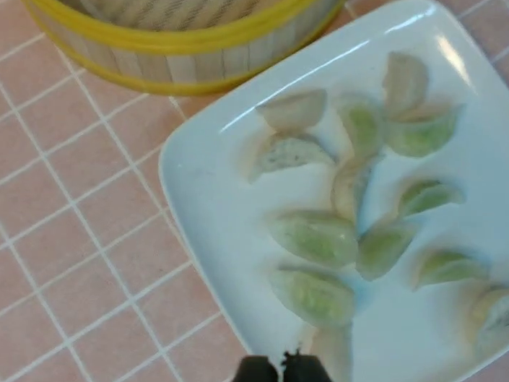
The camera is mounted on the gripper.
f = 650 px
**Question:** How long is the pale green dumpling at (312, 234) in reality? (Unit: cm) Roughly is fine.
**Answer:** 6 cm.

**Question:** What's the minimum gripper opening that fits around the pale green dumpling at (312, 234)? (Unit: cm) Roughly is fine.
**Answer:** 3 cm.

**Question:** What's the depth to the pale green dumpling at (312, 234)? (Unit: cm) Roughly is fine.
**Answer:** 43 cm.

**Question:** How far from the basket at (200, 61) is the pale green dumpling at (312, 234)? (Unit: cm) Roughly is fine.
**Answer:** 13 cm.

